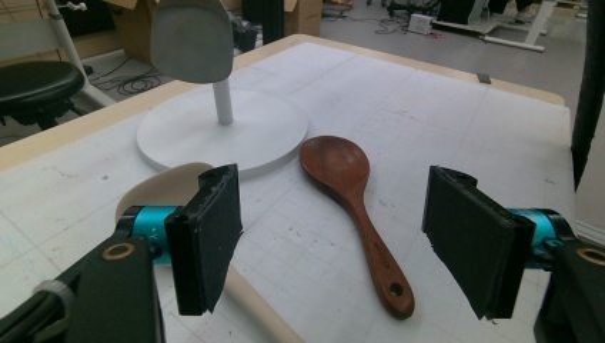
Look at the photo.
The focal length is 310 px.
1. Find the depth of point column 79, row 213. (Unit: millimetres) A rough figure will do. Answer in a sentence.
Point column 79, row 213 has a depth from the camera of 279 mm.
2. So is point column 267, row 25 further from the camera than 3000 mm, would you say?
no
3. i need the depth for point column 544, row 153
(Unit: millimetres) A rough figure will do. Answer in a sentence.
Point column 544, row 153 appears at a camera distance of 385 mm.
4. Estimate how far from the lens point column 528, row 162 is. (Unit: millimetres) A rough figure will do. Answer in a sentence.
The distance from the camera to point column 528, row 162 is 369 mm.
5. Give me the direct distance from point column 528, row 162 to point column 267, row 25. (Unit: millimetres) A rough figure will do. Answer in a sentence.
A straight line from point column 528, row 162 to point column 267, row 25 would be 1357 mm long.
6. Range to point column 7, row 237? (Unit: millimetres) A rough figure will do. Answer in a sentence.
From the lens, point column 7, row 237 is about 256 mm away.
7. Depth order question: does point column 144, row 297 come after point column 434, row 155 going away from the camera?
no
